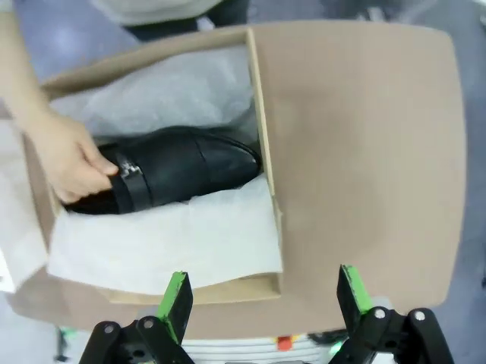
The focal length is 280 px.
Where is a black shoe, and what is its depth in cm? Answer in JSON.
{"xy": [189, 163], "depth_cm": 32.6}
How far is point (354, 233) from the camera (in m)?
0.468
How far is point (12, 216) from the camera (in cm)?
40.7
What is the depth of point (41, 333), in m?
0.712
